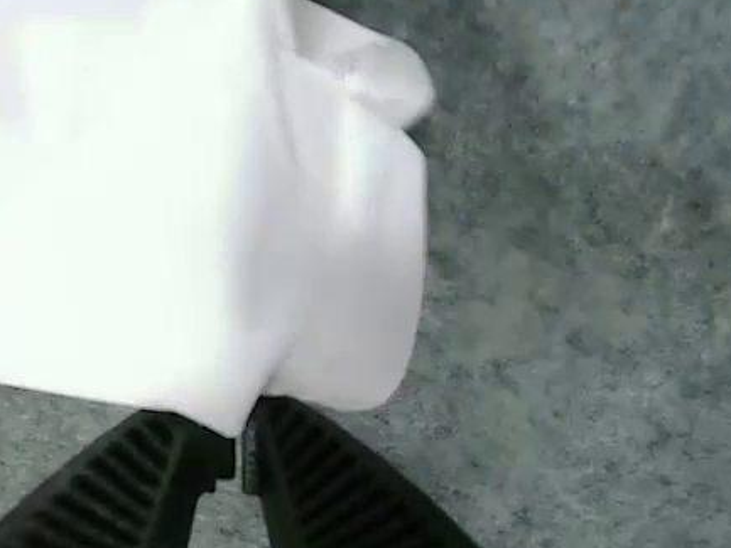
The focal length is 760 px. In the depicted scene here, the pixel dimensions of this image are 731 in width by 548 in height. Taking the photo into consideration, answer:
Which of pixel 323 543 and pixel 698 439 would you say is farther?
pixel 698 439

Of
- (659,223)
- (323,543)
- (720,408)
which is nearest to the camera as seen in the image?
(323,543)

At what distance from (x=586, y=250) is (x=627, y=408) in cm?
5.0

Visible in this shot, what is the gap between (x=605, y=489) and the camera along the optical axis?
8.68 inches

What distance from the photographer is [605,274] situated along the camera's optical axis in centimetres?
18.3

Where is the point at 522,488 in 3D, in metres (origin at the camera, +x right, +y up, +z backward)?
(0.044, -0.060, -0.220)

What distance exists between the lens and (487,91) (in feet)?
0.52

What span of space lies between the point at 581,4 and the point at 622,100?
0.86 inches

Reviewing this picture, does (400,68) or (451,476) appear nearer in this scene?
(400,68)

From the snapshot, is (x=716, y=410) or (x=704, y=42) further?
(x=716, y=410)

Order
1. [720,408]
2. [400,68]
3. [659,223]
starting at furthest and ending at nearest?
[720,408] > [659,223] > [400,68]

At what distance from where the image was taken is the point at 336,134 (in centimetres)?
15.1

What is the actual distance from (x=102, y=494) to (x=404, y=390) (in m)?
0.11

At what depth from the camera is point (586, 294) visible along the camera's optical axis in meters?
0.19

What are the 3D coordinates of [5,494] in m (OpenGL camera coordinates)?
(-0.107, -0.066, -0.219)

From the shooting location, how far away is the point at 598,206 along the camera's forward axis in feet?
0.57

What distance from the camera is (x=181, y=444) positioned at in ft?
0.36

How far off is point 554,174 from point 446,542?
0.10 m

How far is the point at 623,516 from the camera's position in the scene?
22.7 centimetres

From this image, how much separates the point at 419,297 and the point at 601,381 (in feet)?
0.20

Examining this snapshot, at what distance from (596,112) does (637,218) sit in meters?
0.03

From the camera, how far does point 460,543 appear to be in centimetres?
9.3

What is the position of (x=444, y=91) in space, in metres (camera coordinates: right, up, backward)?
(0.016, 0.036, -0.157)
